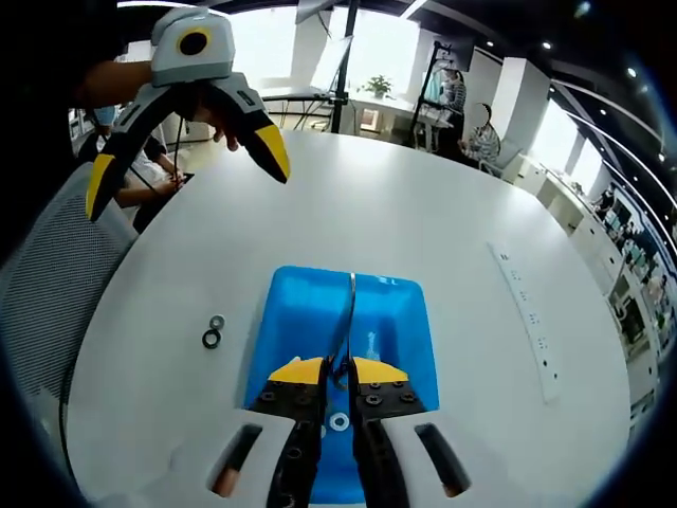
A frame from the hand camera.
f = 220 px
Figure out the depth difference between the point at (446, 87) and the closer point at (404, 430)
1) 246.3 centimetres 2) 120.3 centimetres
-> 2) 120.3 centimetres
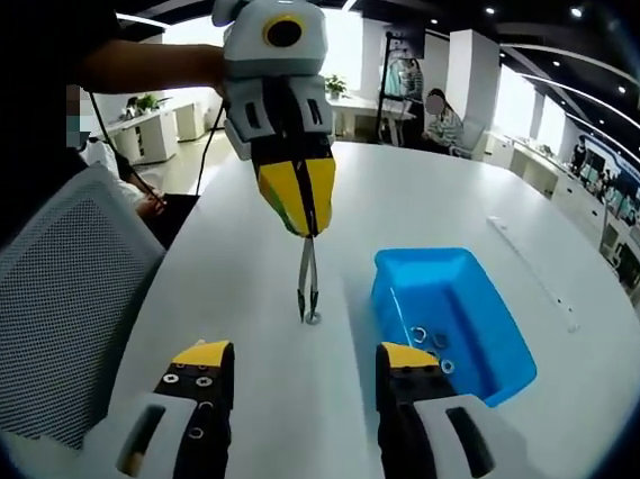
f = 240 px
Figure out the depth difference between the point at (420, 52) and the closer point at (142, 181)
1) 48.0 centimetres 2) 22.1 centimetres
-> 1) 48.0 centimetres
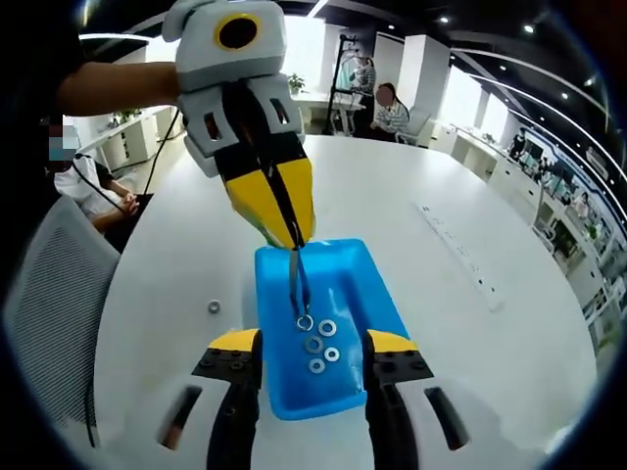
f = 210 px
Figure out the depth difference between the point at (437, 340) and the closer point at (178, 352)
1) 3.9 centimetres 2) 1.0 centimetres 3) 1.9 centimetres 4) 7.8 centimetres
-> 1) 3.9 centimetres
